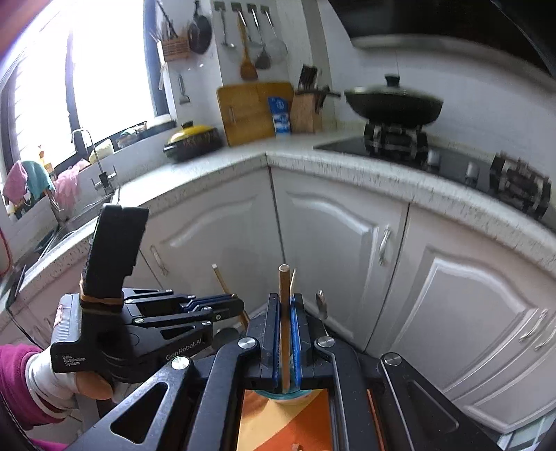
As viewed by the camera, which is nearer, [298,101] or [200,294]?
[200,294]

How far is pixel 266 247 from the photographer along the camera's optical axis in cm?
81.1

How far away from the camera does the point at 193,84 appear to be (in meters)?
0.771

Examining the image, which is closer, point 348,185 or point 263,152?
point 348,185

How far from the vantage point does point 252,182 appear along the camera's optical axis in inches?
25.54

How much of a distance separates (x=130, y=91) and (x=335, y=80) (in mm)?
1056

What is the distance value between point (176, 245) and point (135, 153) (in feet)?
2.017

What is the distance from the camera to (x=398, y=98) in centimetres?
38.2

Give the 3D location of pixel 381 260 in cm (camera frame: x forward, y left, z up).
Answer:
(48.4, -24.8, -3.6)

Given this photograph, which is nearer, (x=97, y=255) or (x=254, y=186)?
(x=97, y=255)

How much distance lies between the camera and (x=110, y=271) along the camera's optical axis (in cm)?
8.7

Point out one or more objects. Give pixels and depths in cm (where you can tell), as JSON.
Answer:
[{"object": "wooden chopstick", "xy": [284, 312], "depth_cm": 11.5}, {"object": "sink", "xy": [83, 207]}, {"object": "cup", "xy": [285, 391]}]

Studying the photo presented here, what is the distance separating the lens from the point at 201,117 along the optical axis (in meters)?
0.883

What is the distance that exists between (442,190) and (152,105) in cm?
123.6

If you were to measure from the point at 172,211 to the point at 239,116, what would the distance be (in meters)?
0.536

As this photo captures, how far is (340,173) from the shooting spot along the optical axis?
440 mm

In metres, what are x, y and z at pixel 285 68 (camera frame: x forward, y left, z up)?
(0.801, -0.028, 0.890)

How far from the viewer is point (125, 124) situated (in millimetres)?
751
